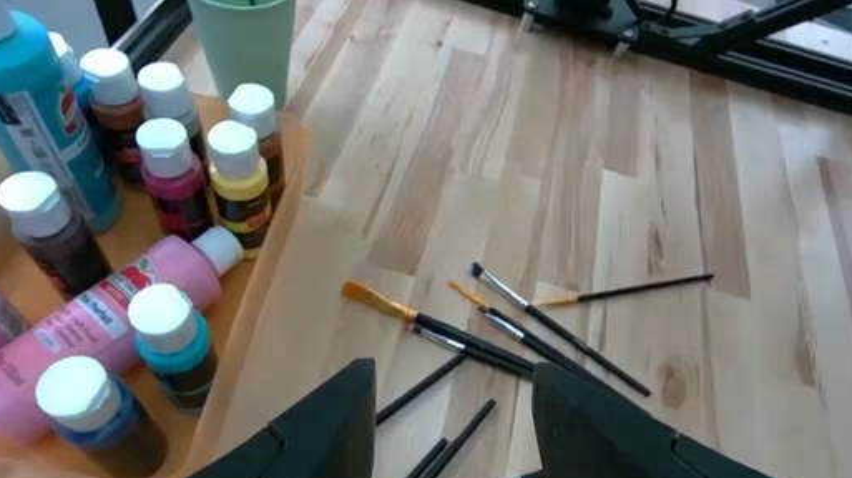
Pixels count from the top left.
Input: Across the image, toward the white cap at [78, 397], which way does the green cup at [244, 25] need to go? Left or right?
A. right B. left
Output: B. left
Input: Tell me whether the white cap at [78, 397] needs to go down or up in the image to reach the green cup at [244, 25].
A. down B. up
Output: B. up
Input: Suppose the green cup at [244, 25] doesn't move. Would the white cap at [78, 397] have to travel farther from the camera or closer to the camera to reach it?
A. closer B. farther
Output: B. farther
